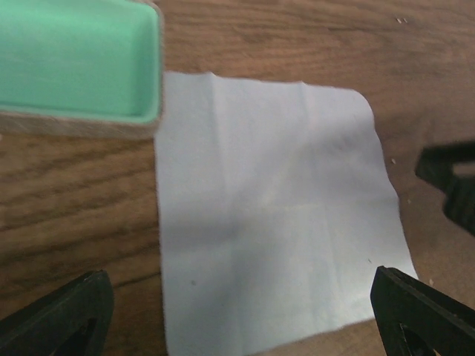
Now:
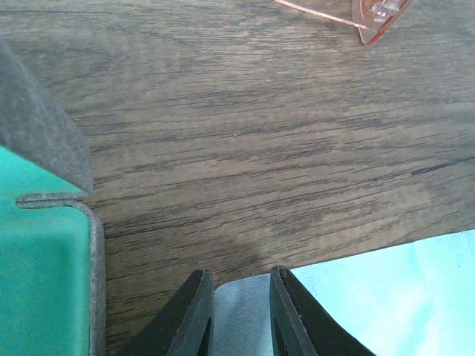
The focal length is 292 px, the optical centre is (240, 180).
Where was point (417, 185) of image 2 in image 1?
[332, 36]
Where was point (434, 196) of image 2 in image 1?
[342, 44]
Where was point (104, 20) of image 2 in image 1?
out of view
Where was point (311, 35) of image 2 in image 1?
out of view
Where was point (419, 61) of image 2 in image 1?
out of view
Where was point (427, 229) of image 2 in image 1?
[337, 60]
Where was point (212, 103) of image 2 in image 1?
out of view
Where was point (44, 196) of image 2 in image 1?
out of view
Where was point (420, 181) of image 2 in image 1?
[334, 34]
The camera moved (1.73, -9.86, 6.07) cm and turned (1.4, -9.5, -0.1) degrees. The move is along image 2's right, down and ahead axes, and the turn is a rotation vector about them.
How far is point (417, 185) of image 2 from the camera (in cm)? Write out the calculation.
Match in image 1: (332, 36)
Lens distortion: small
Corrected for the turn = (332, 36) rotated by (-1.4, 9.5, 0.1) degrees = (387, 35)
Parallax in y = 35 − 185 = -150 px
Pixels from centre = 35 − 180 = -145 px
Depth = (focal length × move down − pixels from centre × move ahead) / parallax = (292 × (-9.86) − (-145) × 6.07) / (-150) = (-2879.12 − (-880.15)) / (-150) = -1998.97 / (-150) = 13.3 cm
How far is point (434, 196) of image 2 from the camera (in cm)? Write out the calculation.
Match in image 1: (342, 44)
Lens distortion: small
Corrected for the turn = (342, 44) rotated by (-1.4, 9.5, 0.1) degrees = (399, 43)
Parallax in y = 43 − 196 = -153 px
Pixels from centre = 43 − 180 = -137 px
Depth = (focal length × move down − pixels from centre × move ahead) / parallax = (292 × (-9.86) − (-137) × 6.07) / (-153) = (-2879.12 − (-831.59)) / (-153) = -2047.53 / (-153) = 13.4 cm
